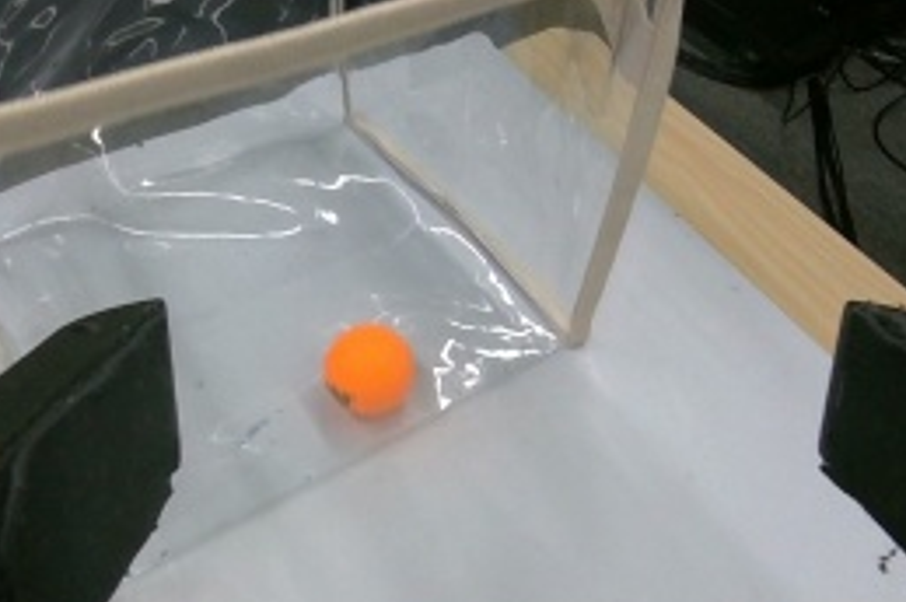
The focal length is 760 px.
Q: What would you say the width of the orange ball is? Roughly is fine.
A: 4 centimetres.
Q: Need depth of the orange ball from the camera. Roughly is fine.
A: 33 centimetres.
